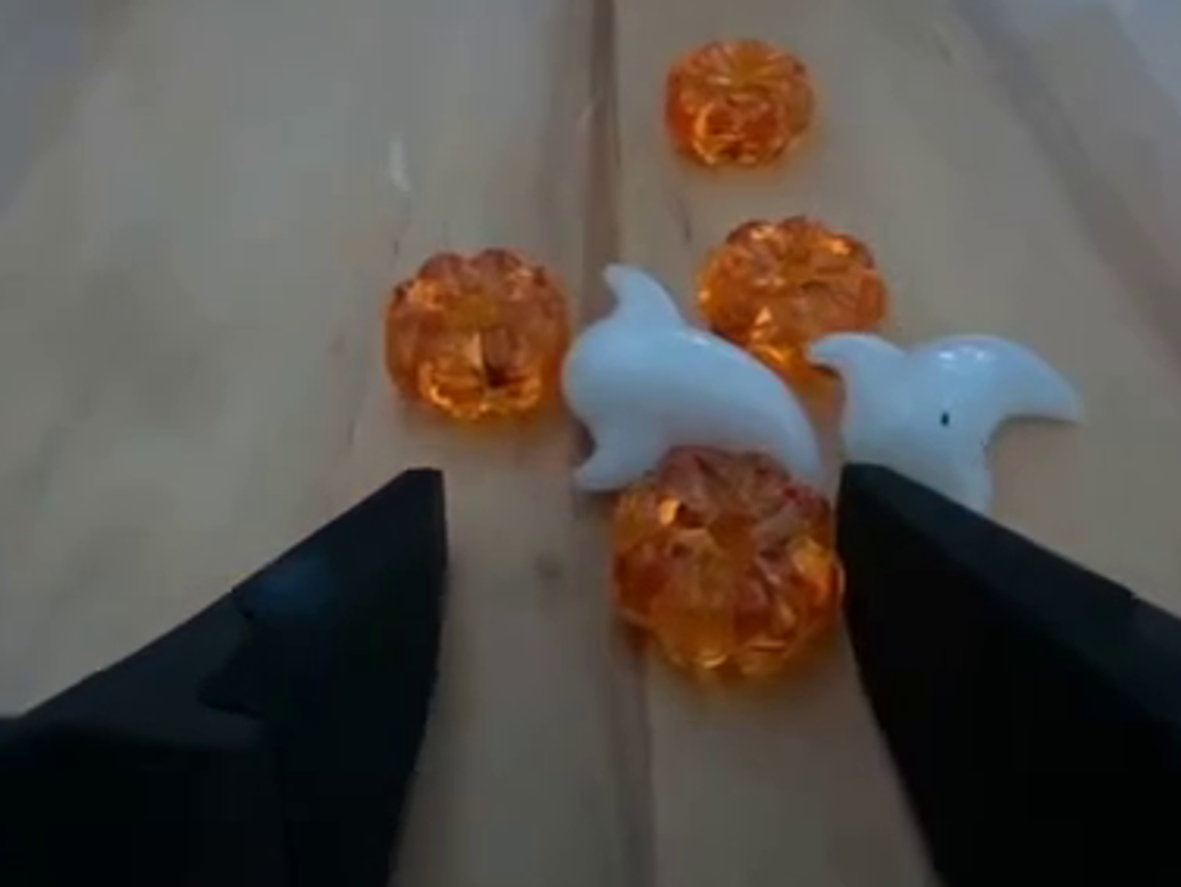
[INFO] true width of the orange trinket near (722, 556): 2 cm
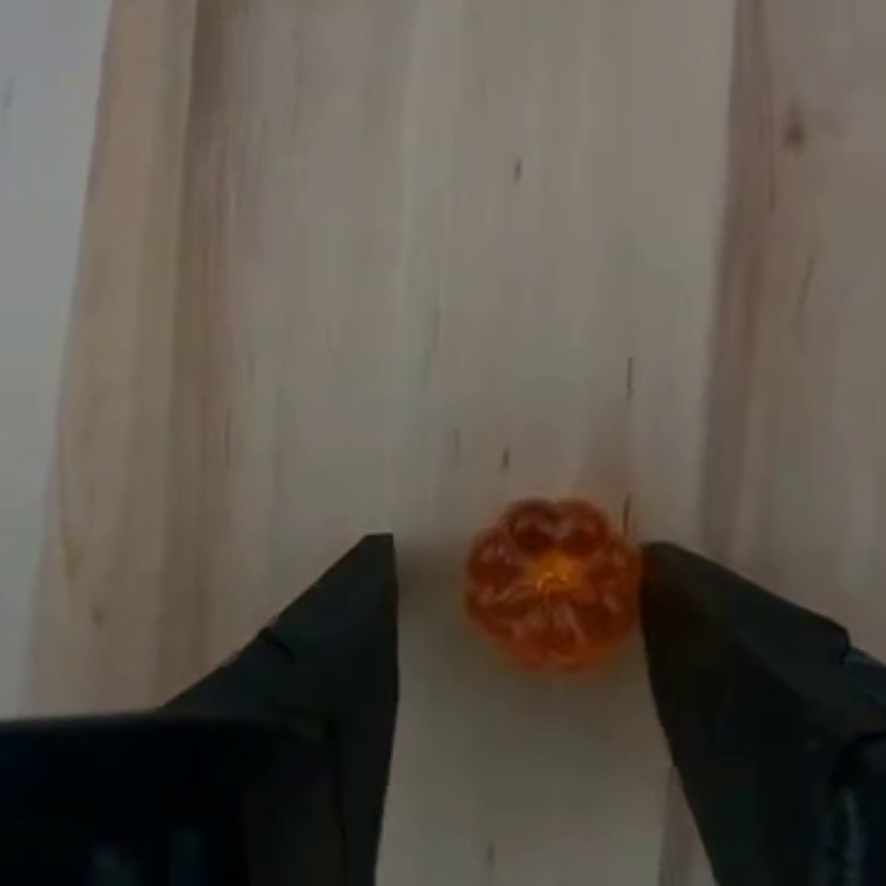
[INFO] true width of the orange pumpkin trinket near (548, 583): 2 cm
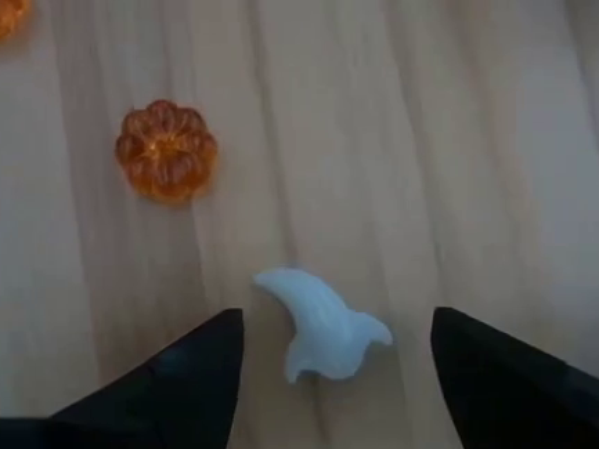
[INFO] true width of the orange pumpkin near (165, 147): 2 cm
